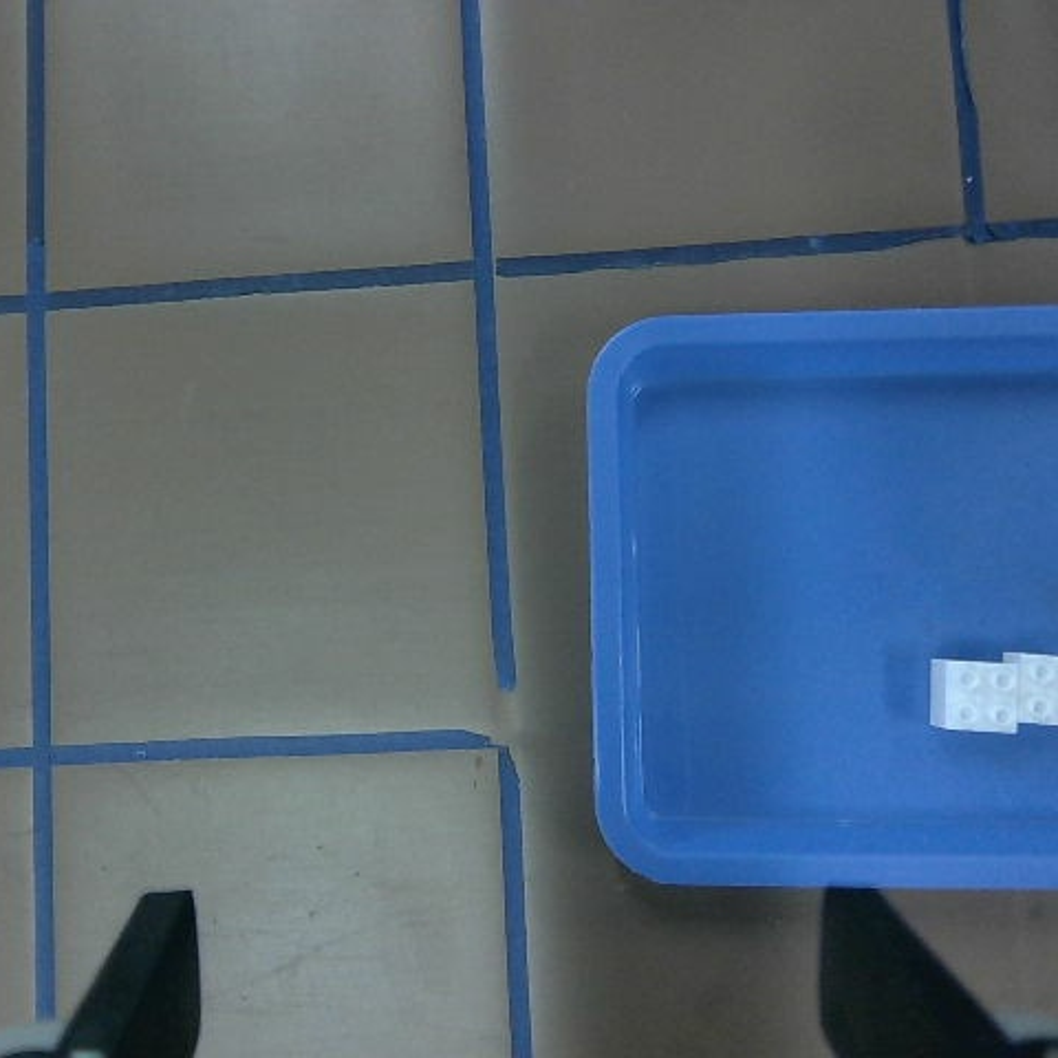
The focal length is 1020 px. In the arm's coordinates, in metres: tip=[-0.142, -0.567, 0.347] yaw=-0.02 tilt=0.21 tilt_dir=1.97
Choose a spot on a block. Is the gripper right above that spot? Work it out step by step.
Block: pixel (970, 693)
Going straight down, the gripper lands at: (523, 705)
Offset right in the image ≈ 0.207 m
Offset up in the image ≈ 0.006 m
Image right, in the arm's axes = (cos(yaw), sin(yaw)) = (cos(-0.02), sin(-0.02)) = (1.000, -0.020)
Image up, in the arm's axes = (-sin(yaw), cos(yaw)) = (0.020, 1.000)
Move = offset right × image right + offset up × image up = 0.207 × (1.000, -0.020) + 0.006 × (0.020, 1.000) = (0.207, 0.002) m
Target = tip + move = (-0.142, -0.567) + (0.207, 0.002) = (0.065, -0.565) m
Distance to move = √(0.207² + 0.002²) = 0.207 m
Lined up (within 0.02 m)? 0.207 ≥ 0.02, so no
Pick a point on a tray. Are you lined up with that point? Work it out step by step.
Tray: pixel (843, 497)
Going straight down, the gripper lands at: (523, 705)
Offset right in the image ≈ 0.160 m
Offset up in the image ≈ 0.101 m
Image right, in the arm's axes = (cos(yaw), sin(yaw)) = (cos(-0.02), sin(-0.02)) = (1.000, -0.020)
Image up, in the arm's axes = (-sin(yaw), cos(yaw)) = (0.020, 1.000)
Move = offset right × image right + offset up × image up = 0.160 × (1.000, -0.020) + 0.101 × (0.020, 1.000) = (0.162, 0.098) m
Target = tip + move = (-0.142, -0.567) + (0.162, 0.098) = (0.020, -0.469) m
Distance to move = √(0.162² + 0.098²) = 0.189 m
Lined up (within 0.02 m)? 0.189 ≥ 0.02, so no
